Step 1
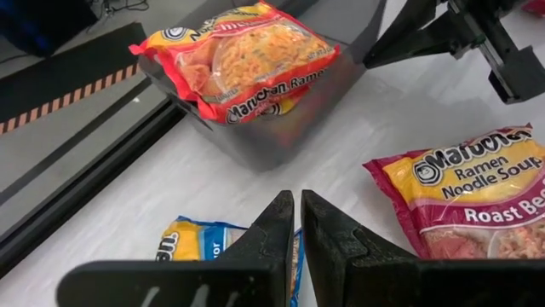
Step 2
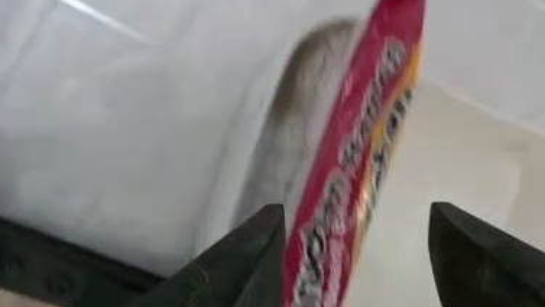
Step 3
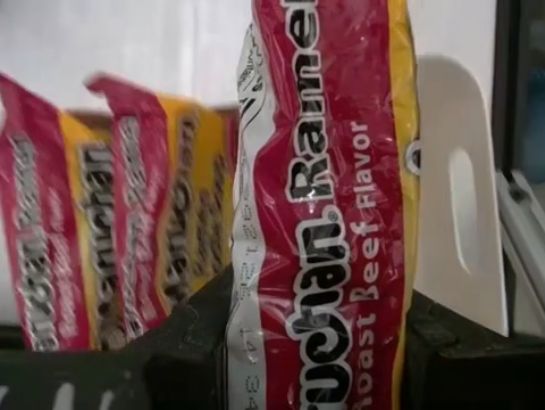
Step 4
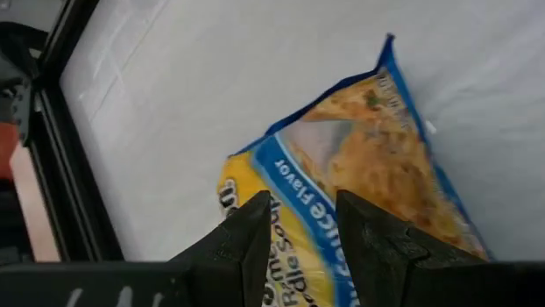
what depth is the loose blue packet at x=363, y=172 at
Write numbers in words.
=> One hundred eight millimetres.
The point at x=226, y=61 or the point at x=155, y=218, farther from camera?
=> The point at x=155, y=218.
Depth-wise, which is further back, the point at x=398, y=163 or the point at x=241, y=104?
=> The point at x=241, y=104.
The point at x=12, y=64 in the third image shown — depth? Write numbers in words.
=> Two hundred thirty-seven millimetres.
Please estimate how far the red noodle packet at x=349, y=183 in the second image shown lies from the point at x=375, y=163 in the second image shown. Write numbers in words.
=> Eleven millimetres.
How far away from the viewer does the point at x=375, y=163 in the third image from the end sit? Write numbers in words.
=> One hundred forty-one millimetres.
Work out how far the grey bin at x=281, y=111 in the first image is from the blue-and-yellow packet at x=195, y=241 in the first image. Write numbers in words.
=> One hundred seventeen millimetres.
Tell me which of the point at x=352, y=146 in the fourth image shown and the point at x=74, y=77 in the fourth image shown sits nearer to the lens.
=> The point at x=352, y=146 in the fourth image shown.
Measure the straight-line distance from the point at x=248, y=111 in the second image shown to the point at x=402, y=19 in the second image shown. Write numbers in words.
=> One hundred nineteen millimetres.
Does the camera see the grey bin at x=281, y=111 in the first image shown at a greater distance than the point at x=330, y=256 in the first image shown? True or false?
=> True.
